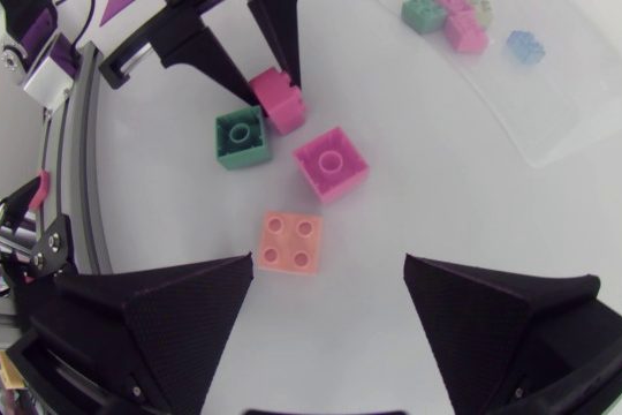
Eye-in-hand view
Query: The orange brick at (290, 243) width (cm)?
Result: Approximately 3.2 centimeters.
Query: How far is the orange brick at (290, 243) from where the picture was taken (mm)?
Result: Approximately 134 millimeters.
